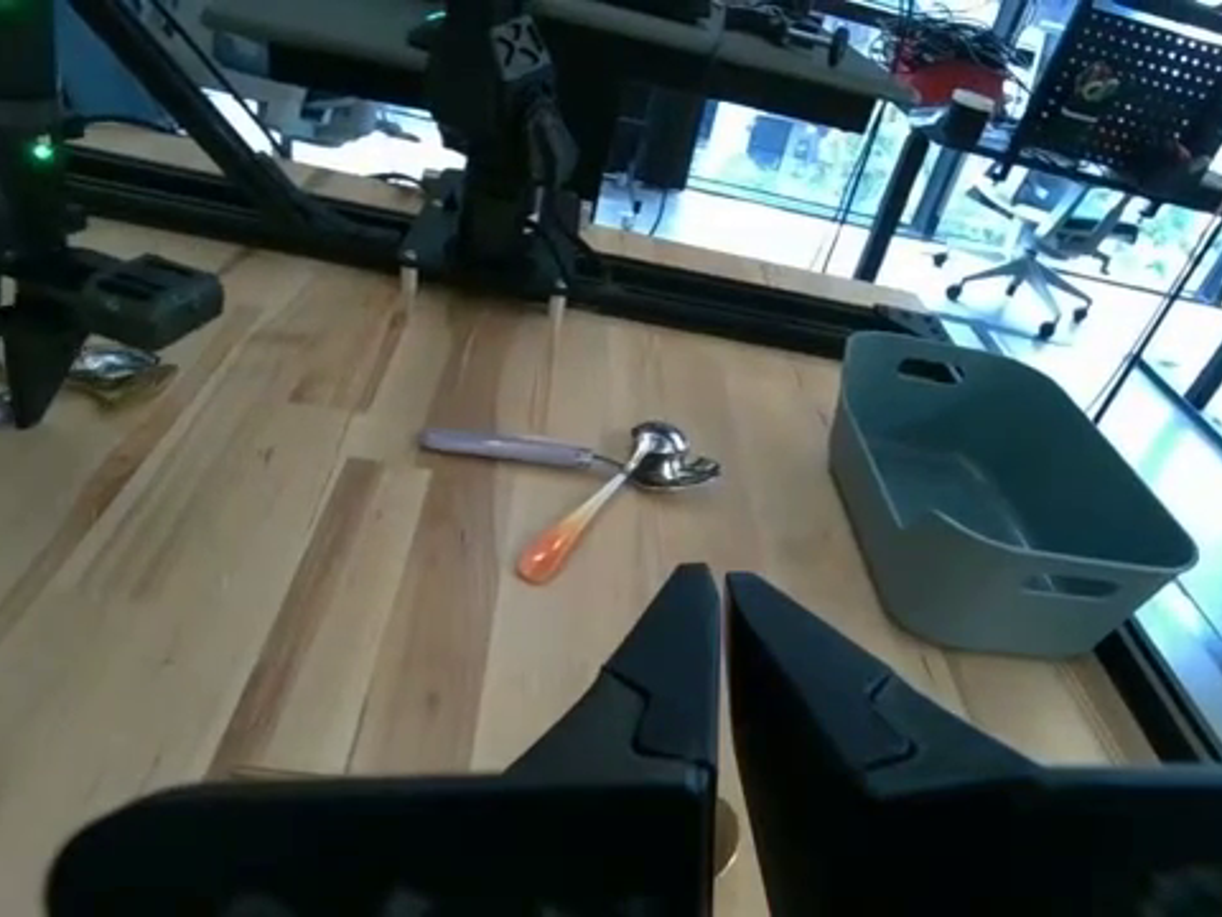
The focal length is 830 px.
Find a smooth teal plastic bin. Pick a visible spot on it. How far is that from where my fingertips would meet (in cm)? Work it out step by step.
Where the fingertips would meet: at (738, 600), depth ≈ 10.9 cm
Smooth teal plastic bin: at (1019, 505), depth ≈ 52.3 cm
Forward = object depth − fingertip depth = 52.3 − 10.9 = 41.4 cm
Right of the fingertips ≈ 21.9 cm
Down from the fingertips ≈ 1.0 cm
Straight-line distance = √(forward² + right² + down²) = √(41.4² + 21.9² + 1.0²) = 46.8 cm
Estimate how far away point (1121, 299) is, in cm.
349.6
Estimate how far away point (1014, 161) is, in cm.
217.9
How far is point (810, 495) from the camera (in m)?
0.503
